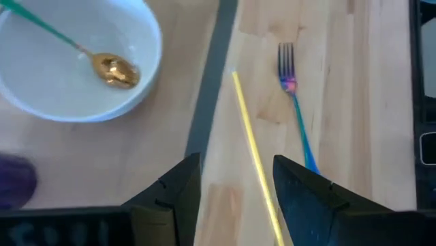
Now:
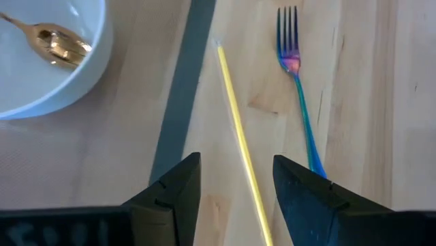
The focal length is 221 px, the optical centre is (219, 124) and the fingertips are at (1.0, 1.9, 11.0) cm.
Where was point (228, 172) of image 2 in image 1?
[241, 169]
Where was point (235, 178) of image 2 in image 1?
[247, 173]
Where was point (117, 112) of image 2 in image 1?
[154, 123]
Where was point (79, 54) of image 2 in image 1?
[132, 77]
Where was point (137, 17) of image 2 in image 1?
[172, 50]
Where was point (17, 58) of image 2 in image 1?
[84, 79]
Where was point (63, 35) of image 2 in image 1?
[121, 63]
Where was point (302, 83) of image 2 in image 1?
[298, 100]
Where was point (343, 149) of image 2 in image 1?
[332, 151]
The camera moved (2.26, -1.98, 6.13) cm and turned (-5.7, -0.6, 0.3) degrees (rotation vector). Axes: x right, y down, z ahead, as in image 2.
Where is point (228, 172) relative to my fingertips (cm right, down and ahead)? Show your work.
In image 1: (241, 169)
Lens distortion: small
Corrected for the turn = (241, 169) rotated by (5.7, 0.6, -0.3) degrees = (243, 146)
Parallax in y = 146 - 172 = -26 px
Pixels from centre = 146 - 124 = 22 px
Depth = (focal length * move down - pixels from centre * move ahead) / parallax = (221 * (-1.98) - 22 * 6.13) / (-26) = (-437.58 - 134.86) / (-26) = -572.44 / (-26) = 22.0 cm
Right of the camera = (x - centre x) * depth / focal length = (228 - 219) * 22.0 / 221 = 0.9 cm
Down from the camera = (y - centre y) * depth / focal length = (172 - 124) * 22.0 / 221 = 4.8 cm
Offset = (right, down, depth) - fingertips = (0.9, 4.8, 22.0) - (1.0, 1.9, 11.0) = (-0.1, 2.9, 11.0) cm
Between the fingers? no
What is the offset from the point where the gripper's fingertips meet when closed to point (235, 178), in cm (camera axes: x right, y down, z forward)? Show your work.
In image 1: (247, 173)
Lens distortion: small
Corrected for the turn = (247, 173) rotated by (5.7, 0.6, -0.3) degrees = (249, 150)
Parallax in y = 150 - 178 = -28 px
Pixels from centre = 150 - 124 = 26 px
Depth = (focal length * move down - pixels from centre * move ahead) / parallax = (221 * (-1.98) - 26 * 6.13) / (-28) = (-437.58 - 159.38) / (-28) = -596.96 / (-28) = 21.3 cm
Right of the camera = (x - centre x) * depth / focal length = (235 - 219) * 21.3 / 221 = 1.5 cm
Down from the camera = (y - centre y) * depth / focal length = (178 - 124) * 21.3 / 221 = 5.2 cm
Offset = (right, down, depth) - fingertips = (1.5, 5.2, 21.3) - (1.0, 1.9, 11.0) = (0.5, 3.3, 10.3) cm
Between the fingers? no
